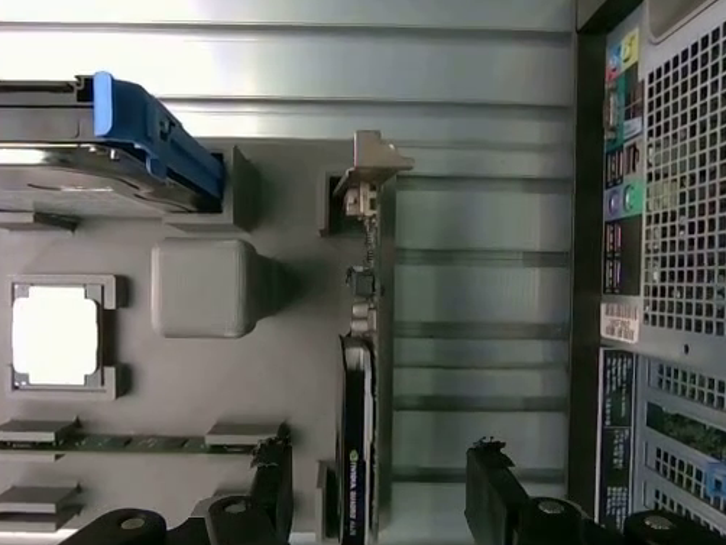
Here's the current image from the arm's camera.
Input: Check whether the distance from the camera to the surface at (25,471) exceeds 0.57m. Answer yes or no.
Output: no
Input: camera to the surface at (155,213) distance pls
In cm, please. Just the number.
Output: 27.2
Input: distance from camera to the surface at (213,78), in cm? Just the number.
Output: 30.9
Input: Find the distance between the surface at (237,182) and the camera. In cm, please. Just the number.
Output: 27.2
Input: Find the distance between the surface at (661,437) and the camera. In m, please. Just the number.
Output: 0.272
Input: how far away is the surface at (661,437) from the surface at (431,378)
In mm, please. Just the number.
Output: 115
